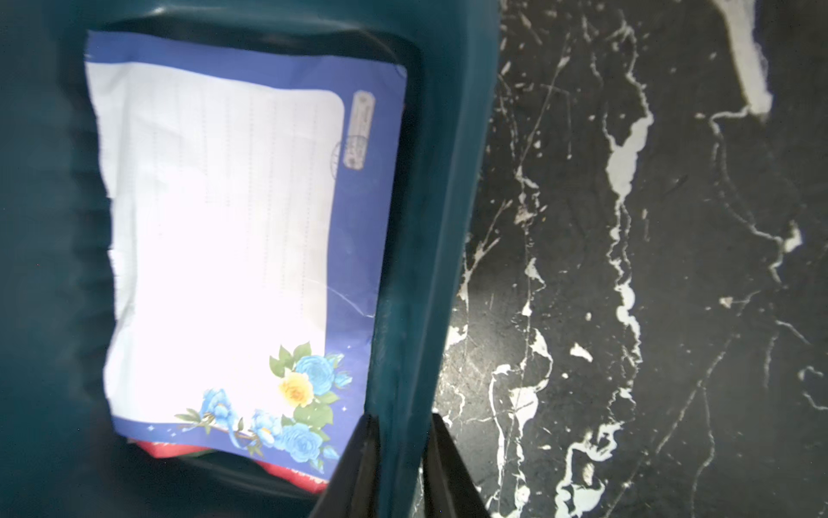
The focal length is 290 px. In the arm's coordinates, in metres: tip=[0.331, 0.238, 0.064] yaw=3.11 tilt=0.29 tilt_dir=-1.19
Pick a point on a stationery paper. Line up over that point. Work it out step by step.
Stationery paper: pixel (224, 224)
Spot straight below the gripper: (403, 428)
Offset right in the image ≈ -0.072 m
Offset up in the image ≈ 0.060 m
Image right, in the arm's axes = (cos(yaw), sin(yaw)) = (cos(3.11), sin(3.11)) = (-1.000, 0.032)
Image up, in the arm's axes = (-sin(yaw), cos(yaw)) = (-0.032, -1.000)
Move = offset right × image right + offset up × image up = -0.072 × (-1.000, 0.032) + 0.060 × (-0.032, -1.000) = (0.070, -0.062) m
Goal = tip + move = (0.331, 0.238) + (0.070, -0.062) = (0.401, 0.176) m
Length of the move = √(0.070² + (-0.062)²) = 0.094 m
Already lined up (within 0.02 m)? 0.094 ≥ 0.02, so no
